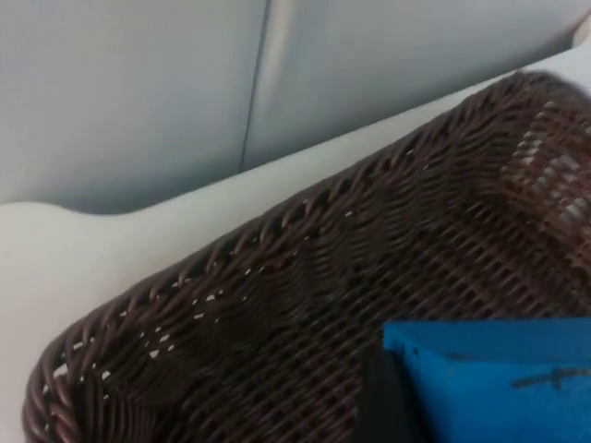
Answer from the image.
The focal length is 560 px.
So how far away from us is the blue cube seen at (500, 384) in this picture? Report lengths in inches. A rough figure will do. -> around 3 in
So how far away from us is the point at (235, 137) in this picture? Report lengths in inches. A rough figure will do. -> around 13 in
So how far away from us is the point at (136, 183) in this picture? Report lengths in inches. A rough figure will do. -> around 13 in
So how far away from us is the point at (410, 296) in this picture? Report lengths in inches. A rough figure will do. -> around 11 in
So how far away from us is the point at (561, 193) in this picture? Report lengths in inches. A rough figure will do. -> around 12 in
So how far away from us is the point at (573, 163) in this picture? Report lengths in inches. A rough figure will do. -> around 11 in
